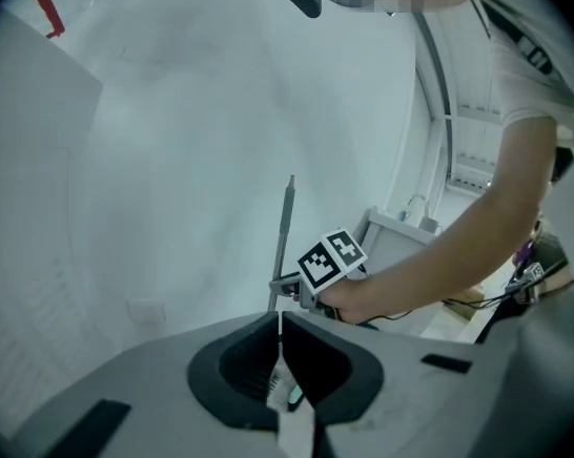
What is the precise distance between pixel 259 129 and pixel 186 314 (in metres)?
0.520

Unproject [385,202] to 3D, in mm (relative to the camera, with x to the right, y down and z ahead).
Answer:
(561, -154, 826)

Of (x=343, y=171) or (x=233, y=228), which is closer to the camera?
(x=233, y=228)

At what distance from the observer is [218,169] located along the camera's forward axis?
0.994 feet

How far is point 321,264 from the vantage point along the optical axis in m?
0.222

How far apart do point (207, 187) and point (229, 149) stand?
0.092m

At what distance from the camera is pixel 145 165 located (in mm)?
219

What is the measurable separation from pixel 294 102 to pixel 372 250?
709 mm

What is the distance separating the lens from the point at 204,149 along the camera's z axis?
0.893ft

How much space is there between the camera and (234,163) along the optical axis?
31.8 cm

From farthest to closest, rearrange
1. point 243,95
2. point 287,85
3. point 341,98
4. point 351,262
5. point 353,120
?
1. point 353,120
2. point 341,98
3. point 287,85
4. point 243,95
5. point 351,262

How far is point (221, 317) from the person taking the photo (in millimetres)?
449

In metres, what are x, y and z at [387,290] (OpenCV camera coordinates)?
(0.132, 0.080, 0.183)

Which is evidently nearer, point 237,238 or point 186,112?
point 186,112

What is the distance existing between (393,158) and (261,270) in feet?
2.907

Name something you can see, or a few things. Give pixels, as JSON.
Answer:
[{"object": "broom", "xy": [285, 236]}]

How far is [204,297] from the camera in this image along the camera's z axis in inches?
15.34

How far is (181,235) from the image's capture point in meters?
0.306
